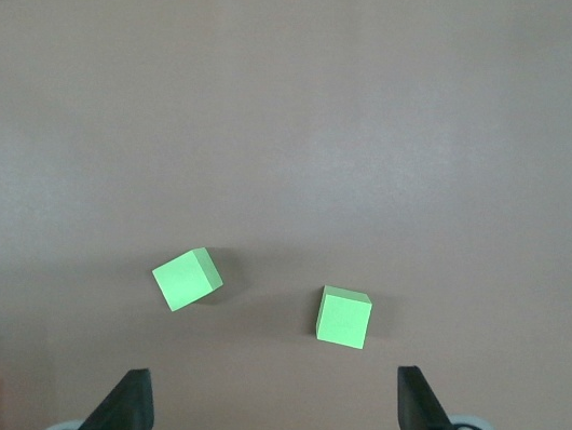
How distant is point (83,61) from point (408,109), in mm? Roughly is fine. Reply in plain English.

Straight-line distance, point (408,109) to point (83,61): 457 millimeters.

Distance from point (325,289) to point (70,67), in mm? Roughly is fine. Reply in plain English.

The real-world distance between point (70,67) and point (325,289) is approximately 470 millimeters.

What is the distance between the camera and point (69,85), in mm? Roughly is fine. Reply in plain English.

The z-distance from the camera to point (69,85) is 596 millimeters.

How far are point (69,85) and point (452,41) from each other, in mm? Roughly is fine. Reply in plain English.

The straight-line distance between point (69,85) and point (452,41) is 535 millimeters.

What distance is point (332,188) from the camera at, in mm? Roughly is fine. Reply in plain English.

Point (332,188) lies at roughly 579 millimeters from the camera.

Give me the depth of point (452,41). [mm] Roughly is fine. Reply in plain English.

From the viewpoint of this photo, point (452,41) is 563 millimeters away.

What distance is point (408,109) from the camera at, in mm? Roughly is fine. Reply in plain English.

In this image, the depth of point (408,109) is roughly 569 millimeters.

